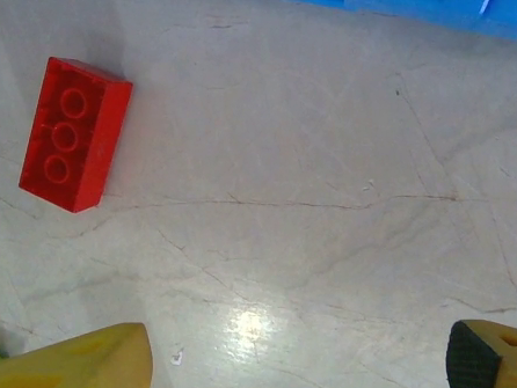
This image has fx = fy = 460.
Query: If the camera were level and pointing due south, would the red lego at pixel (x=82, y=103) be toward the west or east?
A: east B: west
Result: A: east
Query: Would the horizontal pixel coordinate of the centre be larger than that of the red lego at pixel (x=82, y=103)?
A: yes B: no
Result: A: yes
